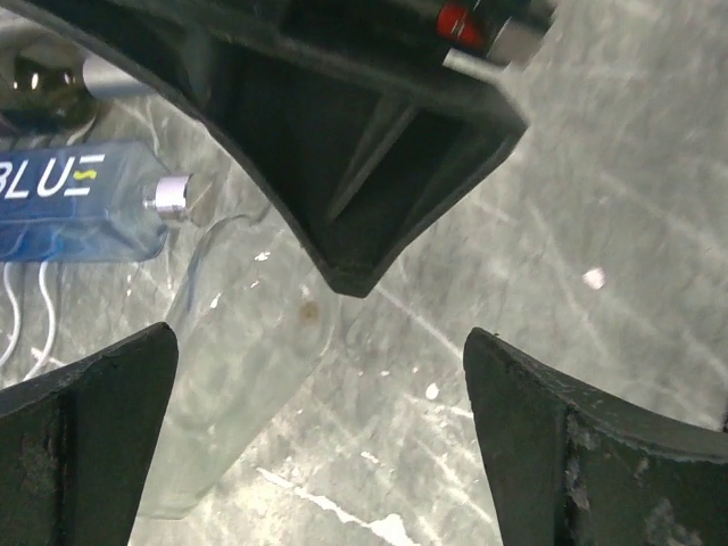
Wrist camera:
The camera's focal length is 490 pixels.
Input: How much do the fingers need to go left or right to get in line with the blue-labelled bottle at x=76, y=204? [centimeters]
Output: Approximately 14.9 centimeters left.
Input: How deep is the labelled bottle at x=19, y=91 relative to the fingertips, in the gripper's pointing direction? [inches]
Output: About 9.1 inches, forward only.
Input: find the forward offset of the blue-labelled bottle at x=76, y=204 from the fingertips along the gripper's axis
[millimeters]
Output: The blue-labelled bottle at x=76, y=204: 132 millimeters.
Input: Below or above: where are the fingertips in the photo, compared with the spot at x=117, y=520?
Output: In the photo, the fingertips are above the spot at x=117, y=520.
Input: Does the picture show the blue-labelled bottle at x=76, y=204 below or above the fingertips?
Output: The blue-labelled bottle at x=76, y=204 appears above the fingertips in the picture.
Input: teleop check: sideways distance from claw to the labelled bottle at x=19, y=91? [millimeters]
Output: That's 219 millimeters left.
